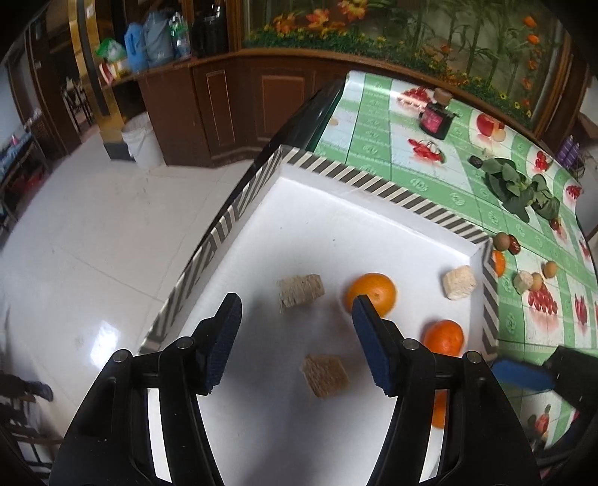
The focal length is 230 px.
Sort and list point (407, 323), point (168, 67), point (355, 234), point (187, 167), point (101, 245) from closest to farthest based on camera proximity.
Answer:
1. point (407, 323)
2. point (355, 234)
3. point (168, 67)
4. point (101, 245)
5. point (187, 167)

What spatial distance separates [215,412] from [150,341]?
0.062 metres

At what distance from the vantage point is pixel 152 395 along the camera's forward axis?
11.0 cm

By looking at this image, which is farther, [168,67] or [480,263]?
[168,67]

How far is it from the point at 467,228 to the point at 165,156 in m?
1.687

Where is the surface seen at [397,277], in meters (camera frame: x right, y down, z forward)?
(0.084, 0.027, 0.176)

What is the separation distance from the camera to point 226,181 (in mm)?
1306

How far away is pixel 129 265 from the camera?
3.194 feet

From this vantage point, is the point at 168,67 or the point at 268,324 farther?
the point at 168,67

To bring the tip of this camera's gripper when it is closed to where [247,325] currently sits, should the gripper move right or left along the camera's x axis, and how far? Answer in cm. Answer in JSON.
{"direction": "left", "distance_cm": 3.3}

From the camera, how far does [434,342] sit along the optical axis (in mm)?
130

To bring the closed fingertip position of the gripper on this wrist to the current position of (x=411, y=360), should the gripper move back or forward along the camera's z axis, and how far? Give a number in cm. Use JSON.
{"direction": "back", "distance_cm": 6.5}

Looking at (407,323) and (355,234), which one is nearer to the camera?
(407,323)

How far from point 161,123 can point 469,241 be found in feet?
5.134

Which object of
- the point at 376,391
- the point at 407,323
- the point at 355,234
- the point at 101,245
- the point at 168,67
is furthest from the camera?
the point at 101,245

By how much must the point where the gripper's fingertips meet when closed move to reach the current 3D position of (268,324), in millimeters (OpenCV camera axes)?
(-18, 20, 19)

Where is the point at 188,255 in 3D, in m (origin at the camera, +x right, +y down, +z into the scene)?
(-0.518, 0.051, 1.023)

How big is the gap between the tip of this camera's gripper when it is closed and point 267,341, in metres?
0.038

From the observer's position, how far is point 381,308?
0.449 ft

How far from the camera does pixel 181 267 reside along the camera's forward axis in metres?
0.983

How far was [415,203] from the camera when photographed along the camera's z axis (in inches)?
7.30

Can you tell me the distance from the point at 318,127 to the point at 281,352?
11.37 inches

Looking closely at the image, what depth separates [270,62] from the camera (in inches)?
35.07

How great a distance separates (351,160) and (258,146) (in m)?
1.264

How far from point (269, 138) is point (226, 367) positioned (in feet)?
4.533

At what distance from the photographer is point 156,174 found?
135.7cm

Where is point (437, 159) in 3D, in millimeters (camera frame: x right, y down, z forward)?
(222, -134, 294)
